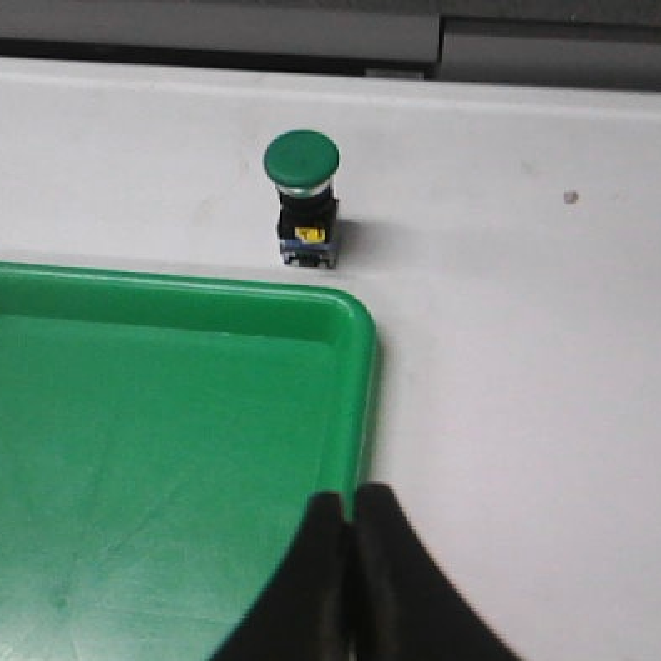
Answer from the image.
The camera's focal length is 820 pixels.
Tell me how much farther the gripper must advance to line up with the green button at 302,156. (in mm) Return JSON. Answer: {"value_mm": 314}
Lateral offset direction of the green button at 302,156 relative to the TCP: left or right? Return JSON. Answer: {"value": "left"}
